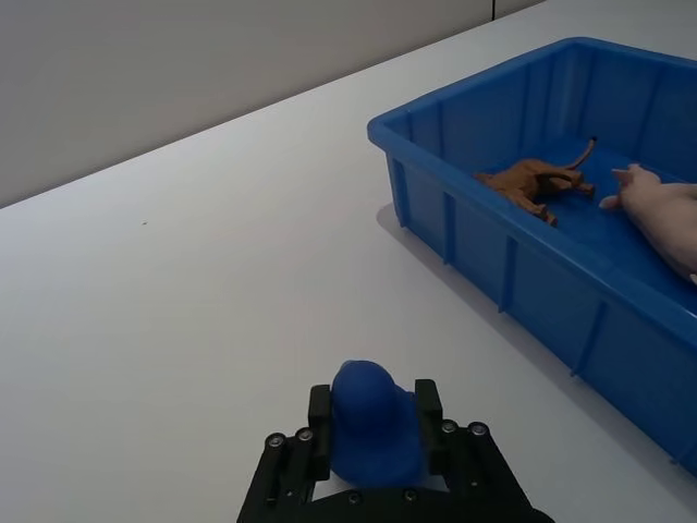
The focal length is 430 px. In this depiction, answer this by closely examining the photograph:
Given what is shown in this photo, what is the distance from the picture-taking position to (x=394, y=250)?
0.276m

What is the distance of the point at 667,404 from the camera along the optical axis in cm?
15.2

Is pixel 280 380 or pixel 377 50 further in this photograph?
pixel 377 50

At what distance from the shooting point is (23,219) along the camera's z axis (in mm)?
390

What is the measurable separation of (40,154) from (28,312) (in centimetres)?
20.3

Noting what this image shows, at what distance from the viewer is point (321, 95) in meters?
0.485

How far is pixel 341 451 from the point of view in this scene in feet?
0.539

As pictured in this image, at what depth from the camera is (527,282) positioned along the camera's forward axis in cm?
19.4

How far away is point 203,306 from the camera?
0.880 ft

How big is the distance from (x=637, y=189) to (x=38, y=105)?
0.486m

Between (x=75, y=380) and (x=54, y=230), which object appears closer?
(x=75, y=380)

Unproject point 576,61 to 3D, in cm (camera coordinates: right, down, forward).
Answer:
(15.8, -13.5, 29.7)

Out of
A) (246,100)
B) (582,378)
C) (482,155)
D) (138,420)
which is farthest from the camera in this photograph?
(246,100)

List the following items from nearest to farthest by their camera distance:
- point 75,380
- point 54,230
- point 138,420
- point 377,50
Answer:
point 138,420, point 75,380, point 54,230, point 377,50

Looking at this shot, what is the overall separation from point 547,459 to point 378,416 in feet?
0.238

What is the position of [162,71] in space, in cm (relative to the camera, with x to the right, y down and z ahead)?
(-18.9, -18.5, 42.9)

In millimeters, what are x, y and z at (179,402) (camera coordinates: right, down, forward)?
(-88, 76, 219)

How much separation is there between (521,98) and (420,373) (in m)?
0.207

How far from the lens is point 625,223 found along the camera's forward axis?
0.253 meters

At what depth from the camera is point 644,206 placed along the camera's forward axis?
0.229m

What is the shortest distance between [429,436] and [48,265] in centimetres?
32.1

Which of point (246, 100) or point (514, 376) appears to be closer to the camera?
point (514, 376)

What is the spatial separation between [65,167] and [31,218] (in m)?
0.071
